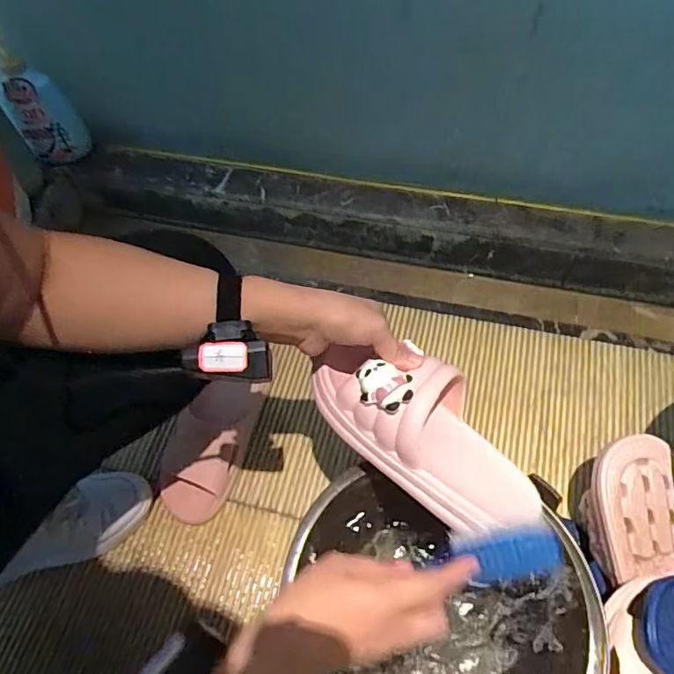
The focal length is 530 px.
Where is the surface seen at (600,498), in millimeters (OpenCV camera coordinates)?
(290, 178, 586)

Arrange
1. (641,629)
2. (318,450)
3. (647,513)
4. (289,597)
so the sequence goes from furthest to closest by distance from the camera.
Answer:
(318,450) > (647,513) > (641,629) > (289,597)

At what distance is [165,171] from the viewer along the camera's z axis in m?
0.888

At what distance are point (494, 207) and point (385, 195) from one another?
16.3 cm

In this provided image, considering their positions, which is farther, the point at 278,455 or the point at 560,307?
the point at 560,307

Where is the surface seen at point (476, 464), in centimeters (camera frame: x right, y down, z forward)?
(13.0, 11.8, 49.4)

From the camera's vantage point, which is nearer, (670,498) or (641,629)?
(641,629)

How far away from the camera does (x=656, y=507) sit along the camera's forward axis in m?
0.582

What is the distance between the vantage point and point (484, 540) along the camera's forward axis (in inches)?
15.72

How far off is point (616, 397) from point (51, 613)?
2.554 ft

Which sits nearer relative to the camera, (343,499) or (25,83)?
(343,499)

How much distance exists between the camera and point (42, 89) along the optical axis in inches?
31.90

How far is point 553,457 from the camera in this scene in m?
0.713

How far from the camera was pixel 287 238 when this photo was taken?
900 millimetres

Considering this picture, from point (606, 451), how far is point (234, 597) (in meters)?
0.468

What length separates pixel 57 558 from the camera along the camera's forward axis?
2.148 ft

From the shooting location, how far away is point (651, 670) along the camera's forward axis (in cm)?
50.0

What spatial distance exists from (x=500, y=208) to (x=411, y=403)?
459mm

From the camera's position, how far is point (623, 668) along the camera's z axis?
505 mm

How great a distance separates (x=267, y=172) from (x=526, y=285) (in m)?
0.456

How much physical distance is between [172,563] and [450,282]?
57.8cm

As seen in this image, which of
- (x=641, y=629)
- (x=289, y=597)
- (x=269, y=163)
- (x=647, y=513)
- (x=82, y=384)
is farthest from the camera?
(x=269, y=163)

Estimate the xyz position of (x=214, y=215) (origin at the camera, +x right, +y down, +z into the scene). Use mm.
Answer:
(-208, -207, 903)
